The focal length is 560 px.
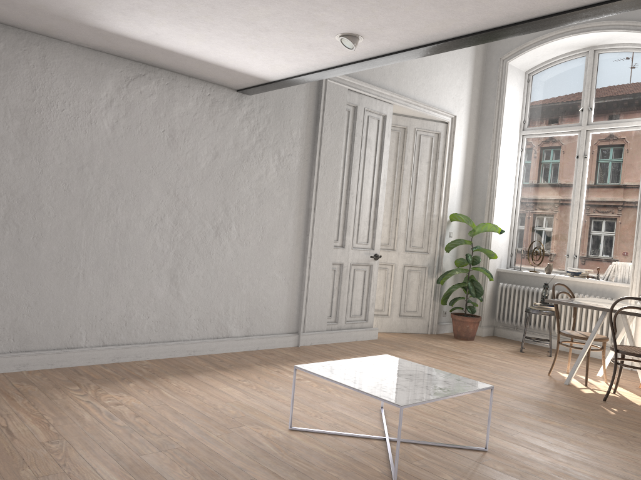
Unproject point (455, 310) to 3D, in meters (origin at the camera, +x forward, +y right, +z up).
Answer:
(7.75, 1.88, -0.93)

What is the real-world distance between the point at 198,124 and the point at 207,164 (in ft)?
1.16

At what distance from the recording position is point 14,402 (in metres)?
3.42

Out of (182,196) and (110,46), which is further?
(182,196)

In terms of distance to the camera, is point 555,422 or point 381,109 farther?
point 381,109

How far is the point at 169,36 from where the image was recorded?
150 inches

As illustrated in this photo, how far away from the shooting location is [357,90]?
6.16m

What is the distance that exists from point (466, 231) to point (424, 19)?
499cm

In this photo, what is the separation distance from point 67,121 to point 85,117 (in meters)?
0.14

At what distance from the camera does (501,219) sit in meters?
7.69

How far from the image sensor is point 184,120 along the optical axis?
4825mm

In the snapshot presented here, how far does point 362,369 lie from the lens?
3415mm

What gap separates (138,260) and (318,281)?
2.05m

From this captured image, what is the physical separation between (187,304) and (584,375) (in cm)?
402

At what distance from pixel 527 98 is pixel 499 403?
5005mm

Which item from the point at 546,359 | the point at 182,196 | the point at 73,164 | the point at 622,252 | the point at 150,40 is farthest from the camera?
the point at 622,252

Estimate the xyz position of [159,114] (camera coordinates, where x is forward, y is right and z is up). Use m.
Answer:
(4.67, -1.35, 1.10)

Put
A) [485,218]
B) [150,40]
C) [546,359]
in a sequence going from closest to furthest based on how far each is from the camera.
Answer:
[150,40]
[546,359]
[485,218]

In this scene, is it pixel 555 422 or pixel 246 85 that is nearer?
pixel 555 422

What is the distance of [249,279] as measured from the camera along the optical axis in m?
5.40

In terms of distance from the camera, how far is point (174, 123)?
4763 millimetres

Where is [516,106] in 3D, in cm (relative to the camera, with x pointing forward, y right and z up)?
(773, 273, 193)

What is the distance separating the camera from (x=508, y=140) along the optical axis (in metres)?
7.66
